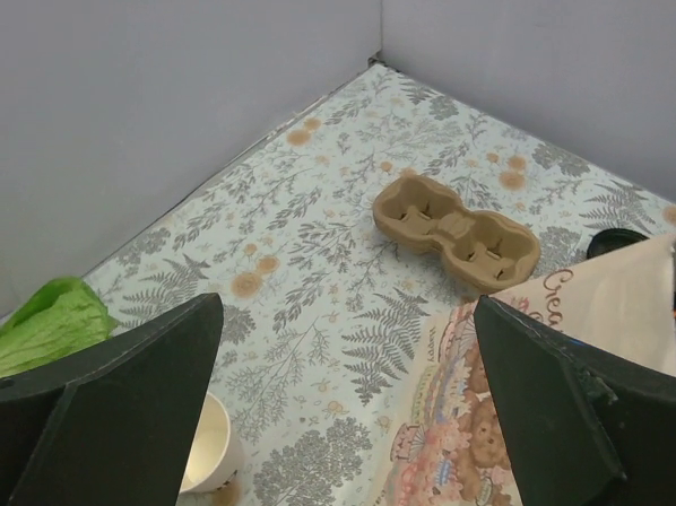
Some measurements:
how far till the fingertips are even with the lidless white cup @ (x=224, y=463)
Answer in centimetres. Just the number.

2

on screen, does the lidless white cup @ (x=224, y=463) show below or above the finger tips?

below

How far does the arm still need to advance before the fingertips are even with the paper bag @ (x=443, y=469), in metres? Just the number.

0.02

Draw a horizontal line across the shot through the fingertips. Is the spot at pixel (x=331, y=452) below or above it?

below

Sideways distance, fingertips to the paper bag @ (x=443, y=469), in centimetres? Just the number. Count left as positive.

-8

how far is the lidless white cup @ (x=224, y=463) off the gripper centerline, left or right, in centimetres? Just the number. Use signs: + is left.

+11

